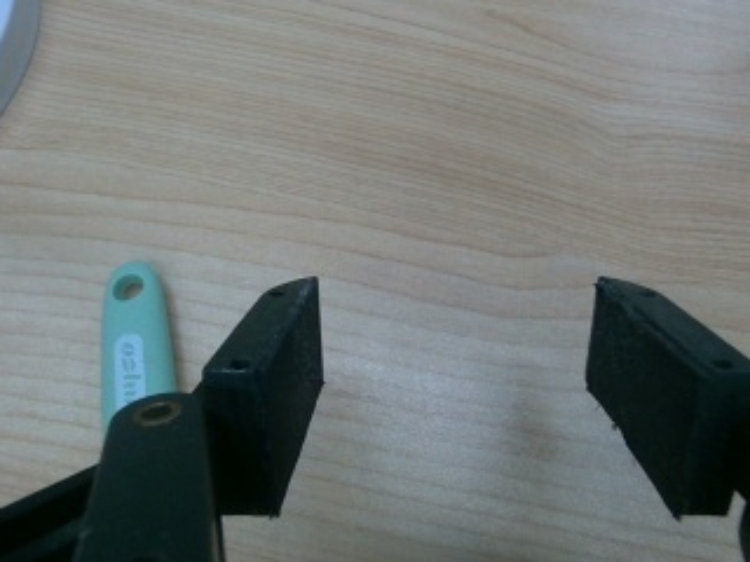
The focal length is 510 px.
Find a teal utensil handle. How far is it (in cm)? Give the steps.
Position in the image: (137, 345)
Edge pixels: (101, 345), (169, 345)
Span in the image = 169 - 101 = 68 px
Real span: about 1.6 cm
Depth = focal length * real span / span in the image = 510 * 1.6 / 68 = 12.0 cm
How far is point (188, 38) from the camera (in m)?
0.179
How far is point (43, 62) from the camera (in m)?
0.174
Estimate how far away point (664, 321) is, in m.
0.079
